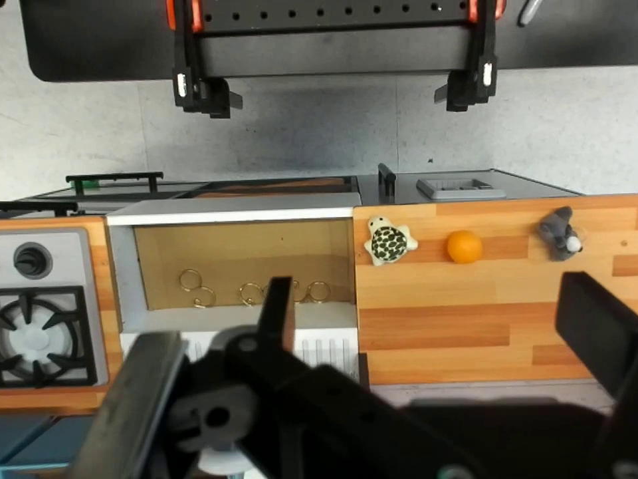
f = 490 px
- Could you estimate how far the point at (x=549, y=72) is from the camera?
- 109.3 centimeters
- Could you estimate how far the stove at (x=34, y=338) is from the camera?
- 68.1 centimeters
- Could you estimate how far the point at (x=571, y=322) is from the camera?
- 14.9 centimeters
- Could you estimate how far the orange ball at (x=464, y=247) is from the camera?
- 60.1 centimeters
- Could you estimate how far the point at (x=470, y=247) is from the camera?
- 60.0 centimeters
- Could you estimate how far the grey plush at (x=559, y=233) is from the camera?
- 58.0 centimeters
